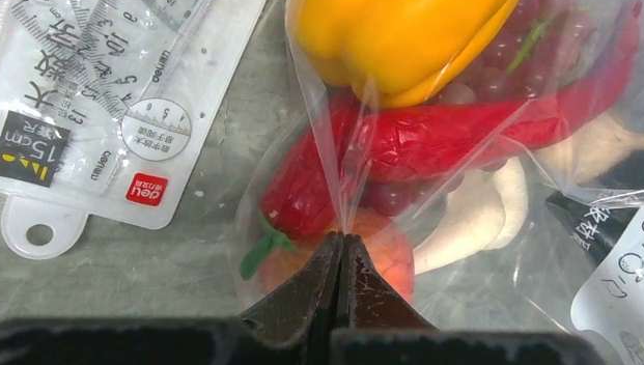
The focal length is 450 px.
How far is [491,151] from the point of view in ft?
0.565

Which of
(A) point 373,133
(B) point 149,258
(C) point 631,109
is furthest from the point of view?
(C) point 631,109

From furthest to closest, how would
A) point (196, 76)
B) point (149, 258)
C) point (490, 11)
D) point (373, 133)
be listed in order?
point (149, 258) > point (196, 76) > point (373, 133) > point (490, 11)

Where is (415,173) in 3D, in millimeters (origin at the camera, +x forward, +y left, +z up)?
(169, -36, 3)

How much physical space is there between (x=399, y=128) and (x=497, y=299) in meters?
0.182

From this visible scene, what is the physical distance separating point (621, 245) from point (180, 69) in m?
0.201

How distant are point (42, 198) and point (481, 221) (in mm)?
191

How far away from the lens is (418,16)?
130 mm

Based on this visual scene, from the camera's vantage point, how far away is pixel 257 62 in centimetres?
18.6

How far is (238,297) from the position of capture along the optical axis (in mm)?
219

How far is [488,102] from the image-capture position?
0.574 ft

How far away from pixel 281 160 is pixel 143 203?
59 millimetres

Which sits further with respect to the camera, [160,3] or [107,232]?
[107,232]

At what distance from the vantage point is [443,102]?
17.0 cm

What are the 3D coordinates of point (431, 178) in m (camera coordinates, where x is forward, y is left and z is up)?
(0.176, -0.044, 0.001)

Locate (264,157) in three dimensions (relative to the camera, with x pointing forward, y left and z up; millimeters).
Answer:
(199, 24, 11)

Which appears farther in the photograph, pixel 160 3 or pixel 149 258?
pixel 149 258

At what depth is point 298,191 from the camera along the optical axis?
0.545ft

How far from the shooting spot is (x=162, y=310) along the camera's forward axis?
0.210m

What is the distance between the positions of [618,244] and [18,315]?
0.257 metres

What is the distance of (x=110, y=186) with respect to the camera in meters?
0.181
